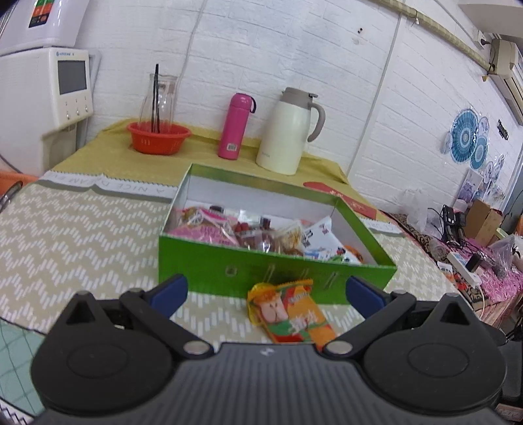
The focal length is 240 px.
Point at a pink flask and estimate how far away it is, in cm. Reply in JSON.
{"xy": [242, 102], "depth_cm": 63.9}
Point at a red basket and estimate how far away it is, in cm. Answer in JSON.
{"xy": [146, 142], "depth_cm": 53.2}
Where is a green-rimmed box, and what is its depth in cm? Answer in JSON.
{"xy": [213, 269], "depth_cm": 23.0}
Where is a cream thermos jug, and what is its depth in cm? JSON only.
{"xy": [284, 141], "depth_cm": 68.2}
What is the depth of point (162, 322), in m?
0.069
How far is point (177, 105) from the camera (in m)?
0.658
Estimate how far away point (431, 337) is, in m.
0.055
